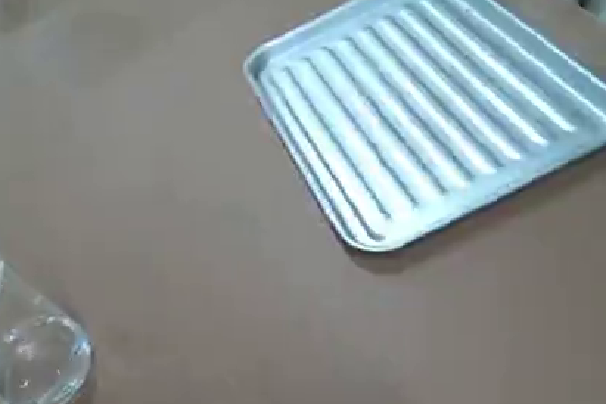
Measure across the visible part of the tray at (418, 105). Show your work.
Actual span ~ 19.6 cm
Edge pixels: (296, 164), (545, 39)
Apparent span = sqrt((545 - 296)**2 + (164 - 39)**2) = 279 px
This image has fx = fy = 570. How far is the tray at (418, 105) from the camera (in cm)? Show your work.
Depth = focal length * actual span / apparent span = 570 * 19.6 / 279 = 40.0 cm
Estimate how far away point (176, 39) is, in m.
0.573
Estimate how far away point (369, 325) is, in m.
0.334
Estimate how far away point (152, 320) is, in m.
0.385
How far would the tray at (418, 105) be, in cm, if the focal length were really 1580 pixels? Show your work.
Depth = focal length * actual span / apparent span = 1580 * 19.6 / 279 = 111.0 cm
